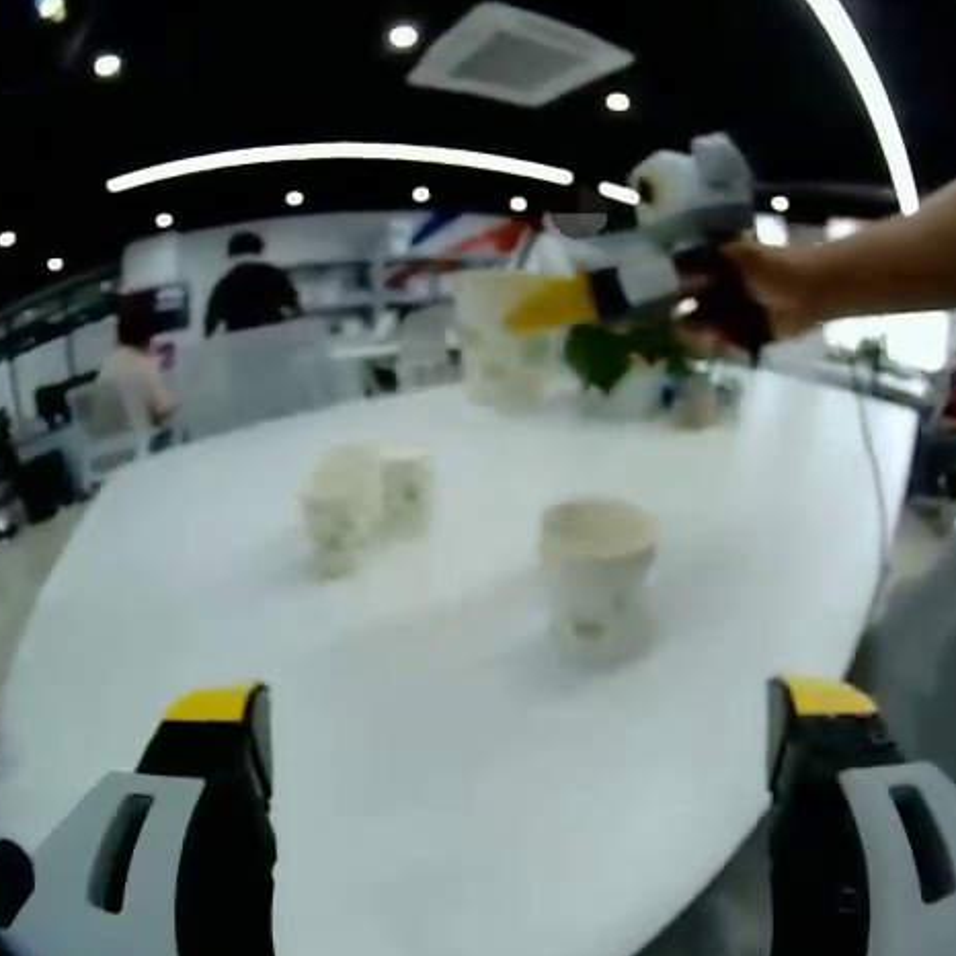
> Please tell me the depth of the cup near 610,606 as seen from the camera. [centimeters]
25.0cm, roughly.
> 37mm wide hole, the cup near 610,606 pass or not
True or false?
False
